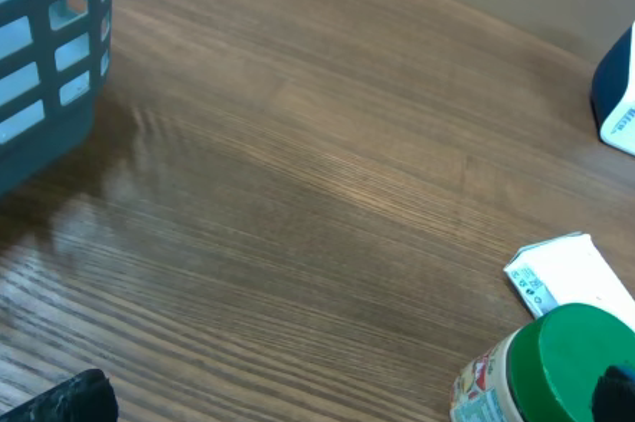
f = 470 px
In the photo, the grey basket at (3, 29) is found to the left of the gripper.
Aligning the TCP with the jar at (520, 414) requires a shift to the right.
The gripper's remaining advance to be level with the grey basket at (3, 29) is 0.123 metres.
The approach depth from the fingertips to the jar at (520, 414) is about 0.073 metres.
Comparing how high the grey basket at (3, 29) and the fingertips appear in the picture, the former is higher.
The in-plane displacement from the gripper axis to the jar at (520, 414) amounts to 0.071 metres to the right and 0.087 metres down.
